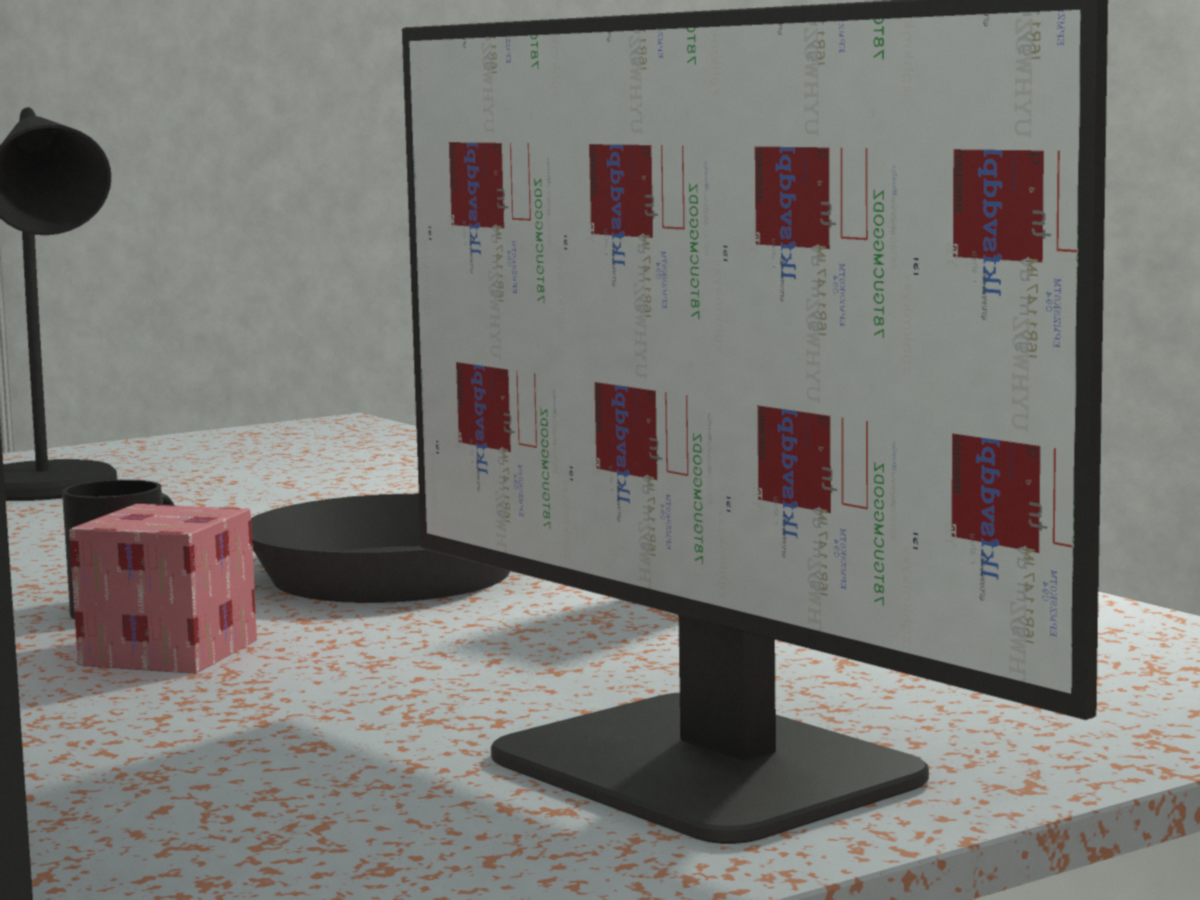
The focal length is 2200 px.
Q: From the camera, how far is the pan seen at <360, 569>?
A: About 1.67 m.
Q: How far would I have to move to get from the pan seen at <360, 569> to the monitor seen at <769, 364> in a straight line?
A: About 0.58 m.
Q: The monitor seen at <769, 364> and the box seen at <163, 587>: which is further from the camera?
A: The box.
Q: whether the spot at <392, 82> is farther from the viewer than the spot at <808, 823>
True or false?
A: True.
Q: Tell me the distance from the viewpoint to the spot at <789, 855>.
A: About 1.13 m.
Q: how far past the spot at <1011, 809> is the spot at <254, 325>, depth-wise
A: About 3.79 m.
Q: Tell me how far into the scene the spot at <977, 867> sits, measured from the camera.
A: About 1.14 m.
